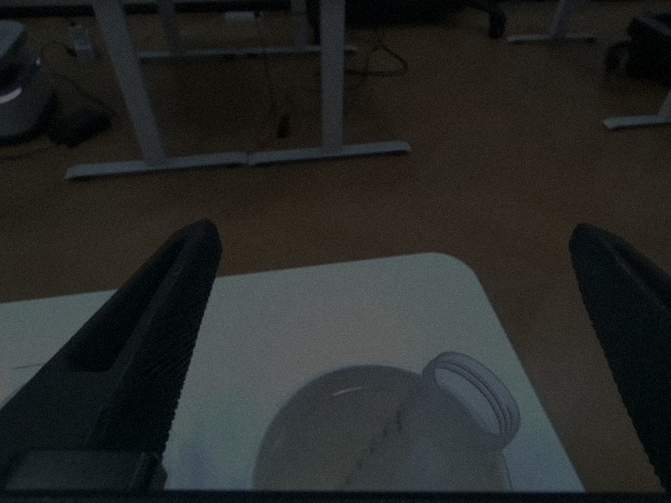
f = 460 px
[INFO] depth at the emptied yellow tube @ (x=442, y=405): 14 cm
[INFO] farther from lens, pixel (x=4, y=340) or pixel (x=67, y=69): pixel (x=67, y=69)
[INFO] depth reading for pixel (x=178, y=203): 147 cm
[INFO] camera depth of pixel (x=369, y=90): 205 cm
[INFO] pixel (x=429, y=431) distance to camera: 14 cm
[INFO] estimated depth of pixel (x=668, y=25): 206 cm
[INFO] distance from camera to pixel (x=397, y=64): 225 cm
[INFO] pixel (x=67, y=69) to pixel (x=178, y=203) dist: 121 cm
